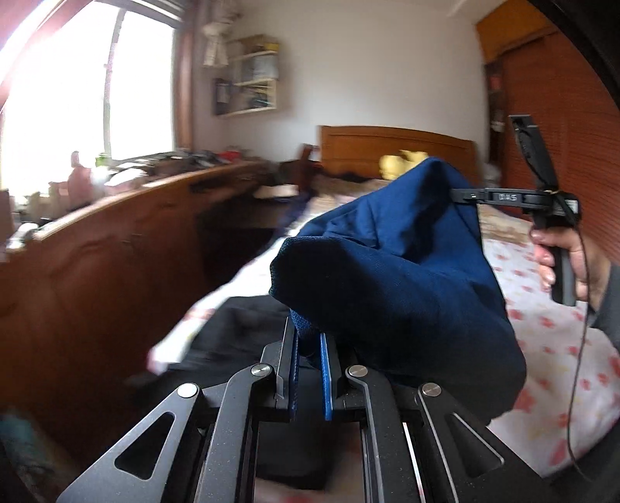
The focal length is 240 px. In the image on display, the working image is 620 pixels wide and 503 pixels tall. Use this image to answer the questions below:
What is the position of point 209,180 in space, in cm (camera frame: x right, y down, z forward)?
(-60.6, -51.2, 137.1)

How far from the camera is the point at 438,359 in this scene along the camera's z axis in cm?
12.5

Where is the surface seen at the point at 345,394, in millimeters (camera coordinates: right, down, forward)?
(13, 44, 72)

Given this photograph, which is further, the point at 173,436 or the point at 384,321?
the point at 384,321

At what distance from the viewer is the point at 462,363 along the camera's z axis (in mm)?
123

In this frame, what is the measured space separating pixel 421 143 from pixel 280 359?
240.1 centimetres

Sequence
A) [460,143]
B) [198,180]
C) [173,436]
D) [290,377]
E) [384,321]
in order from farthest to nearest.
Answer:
[460,143] → [198,180] → [384,321] → [290,377] → [173,436]

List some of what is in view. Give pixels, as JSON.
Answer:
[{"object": "black garment", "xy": [233, 333]}, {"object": "navy blue garment", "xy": [391, 271]}]

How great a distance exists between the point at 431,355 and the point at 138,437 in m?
0.148

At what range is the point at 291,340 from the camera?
0.097m

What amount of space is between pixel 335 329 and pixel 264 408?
51 millimetres

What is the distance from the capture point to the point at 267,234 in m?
1.409

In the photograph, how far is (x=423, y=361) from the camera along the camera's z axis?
0.125 metres

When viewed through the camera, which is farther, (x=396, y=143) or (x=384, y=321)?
(x=396, y=143)

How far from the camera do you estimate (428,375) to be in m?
0.126

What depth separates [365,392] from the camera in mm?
68

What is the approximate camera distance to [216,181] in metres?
1.449

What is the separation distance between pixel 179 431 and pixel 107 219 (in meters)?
0.985
